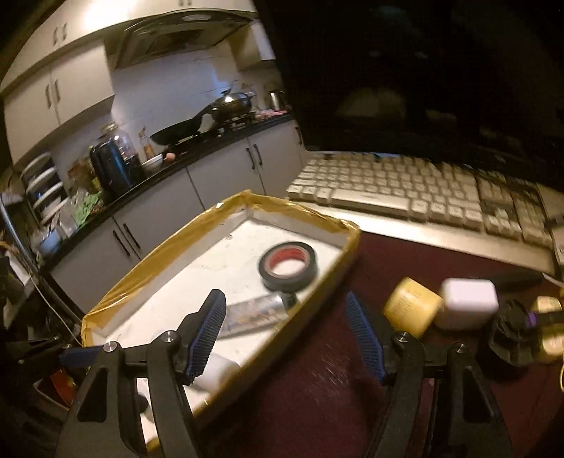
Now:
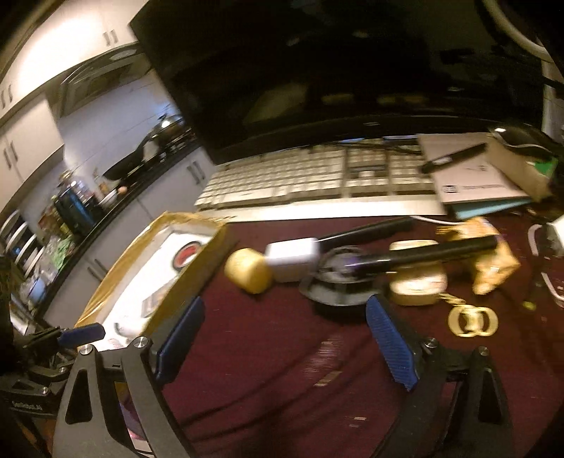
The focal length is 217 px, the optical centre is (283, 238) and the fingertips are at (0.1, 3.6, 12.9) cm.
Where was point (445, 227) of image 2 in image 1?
[561, 290]
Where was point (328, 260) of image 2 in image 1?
[505, 313]
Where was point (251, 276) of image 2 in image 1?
[429, 321]
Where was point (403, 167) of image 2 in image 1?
[529, 216]
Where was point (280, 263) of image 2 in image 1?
[464, 309]
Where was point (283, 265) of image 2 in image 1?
[466, 312]
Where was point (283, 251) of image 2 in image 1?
[464, 294]
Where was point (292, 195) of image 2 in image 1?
[432, 215]
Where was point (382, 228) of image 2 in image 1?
[526, 281]
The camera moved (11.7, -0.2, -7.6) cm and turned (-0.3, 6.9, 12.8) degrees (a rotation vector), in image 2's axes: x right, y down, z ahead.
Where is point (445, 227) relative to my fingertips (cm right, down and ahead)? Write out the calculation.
In image 1: (561, 290)
Lens distortion: too large to triangulate
Depth by eye: about 16.4 cm
Right of the camera: about 15.5 cm
Down from the camera: about -1.0 cm
Offset = (right, down, depth) - fingertips = (15.5, -1.0, 16.4) - (0.1, 3.6, 12.9) = (15.4, -4.6, 3.5) cm
Would closing now pinch that exact spot? no
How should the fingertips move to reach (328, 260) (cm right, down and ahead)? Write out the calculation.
In image 1: (505, 313)
Lens distortion: too large to triangulate
Depth by eye: about 18.2 cm
Right of the camera = (x - centre x) * depth / focal length = (328 - 283) * 18.2 / 217 = 3.8 cm
Down from the camera = (y - centre y) * depth / focal length = (260 - 238) * 18.2 / 217 = 1.8 cm
Offset = (right, down, depth) - fingertips = (3.8, 1.8, 18.2) - (0.1, 3.6, 12.9) = (3.7, -1.8, 5.3) cm
Would closing now pinch that exact spot? no
